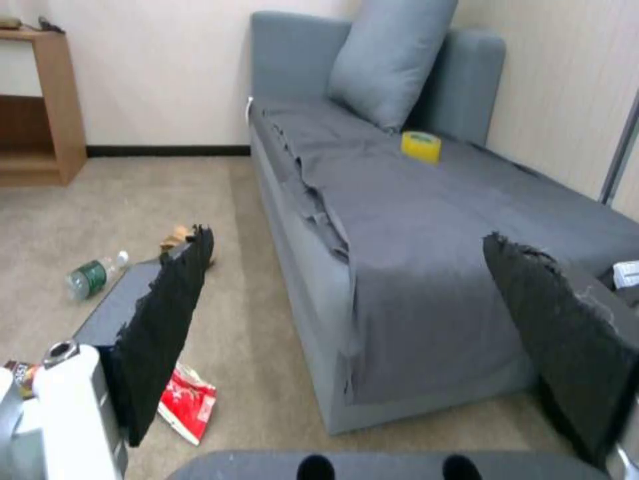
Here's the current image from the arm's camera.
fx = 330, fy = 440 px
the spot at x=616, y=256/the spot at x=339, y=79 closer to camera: The spot at x=616, y=256.
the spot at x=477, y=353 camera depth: 59.3 cm.
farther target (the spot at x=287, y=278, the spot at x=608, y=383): The spot at x=287, y=278.
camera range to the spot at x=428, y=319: 52.4 cm.
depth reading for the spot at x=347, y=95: 143.7 cm.
